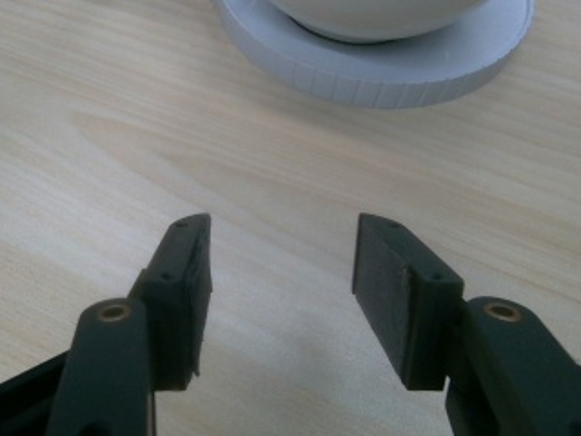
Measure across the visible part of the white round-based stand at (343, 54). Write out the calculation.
Actual size: about 12.3 cm
Opposite edges: (246, 54), (509, 54)
Size in pixels = 509 - 246 = 263 px
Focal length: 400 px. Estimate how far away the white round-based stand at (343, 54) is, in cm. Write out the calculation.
Distance from the camera = focal length * actual size / size in pixels = 400 * 12.3 / 263 = 18.7 cm
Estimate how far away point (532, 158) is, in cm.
17.2
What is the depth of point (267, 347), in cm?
13.6
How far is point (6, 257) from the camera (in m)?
0.15
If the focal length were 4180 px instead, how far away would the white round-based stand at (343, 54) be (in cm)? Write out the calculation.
Distance from the camera = focal length * actual size / size in pixels = 4180 * 12.3 / 263 = 195.5 cm
